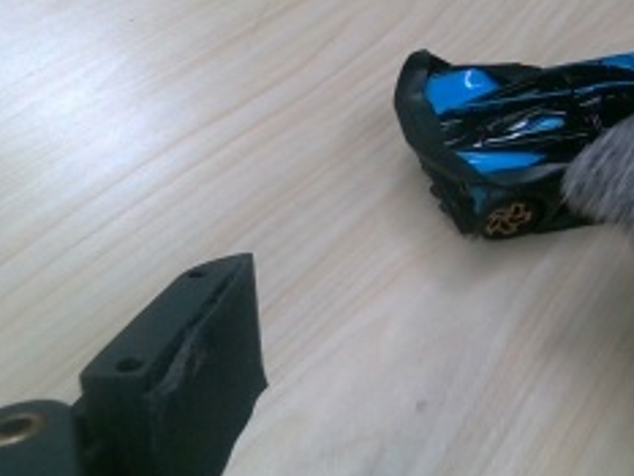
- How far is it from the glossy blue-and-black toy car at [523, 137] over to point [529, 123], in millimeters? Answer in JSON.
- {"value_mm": 6}
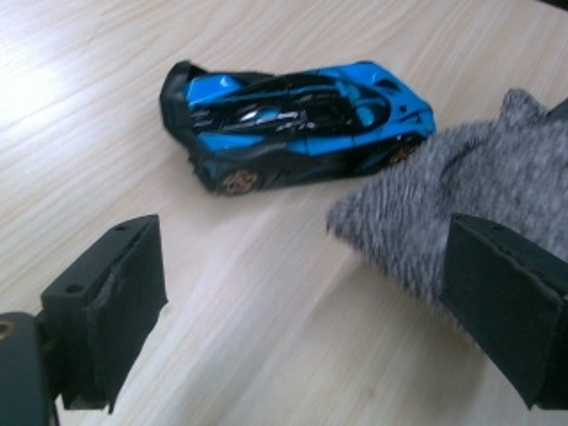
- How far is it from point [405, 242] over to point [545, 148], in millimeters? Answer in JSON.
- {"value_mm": 70}
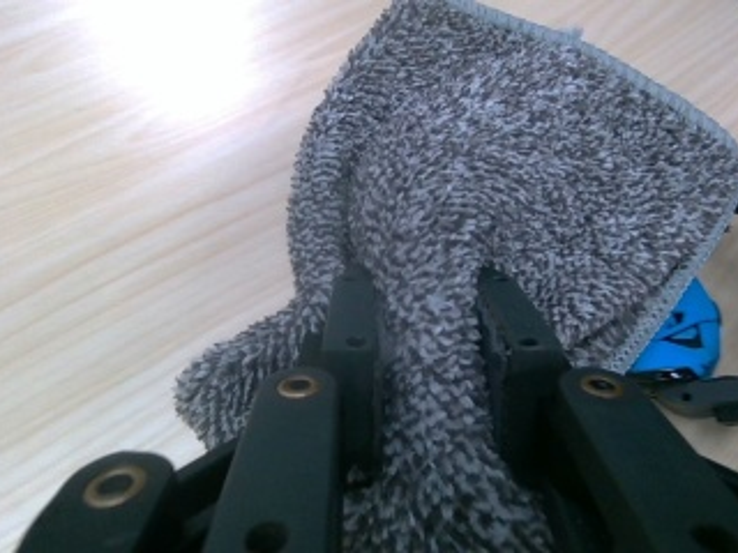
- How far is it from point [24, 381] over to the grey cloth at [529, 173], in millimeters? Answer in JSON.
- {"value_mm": 183}
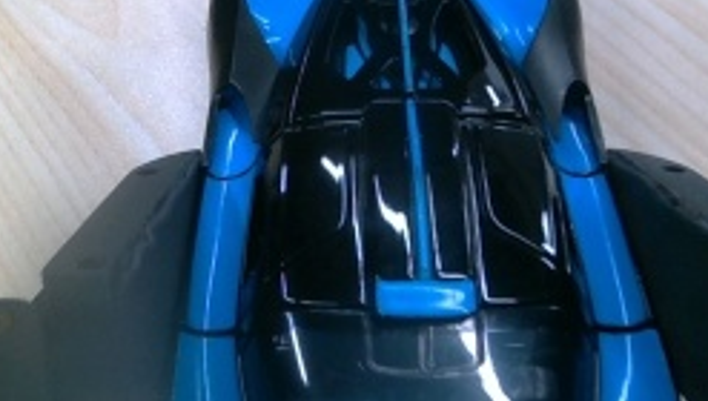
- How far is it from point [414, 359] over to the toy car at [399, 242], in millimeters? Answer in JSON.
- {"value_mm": 14}
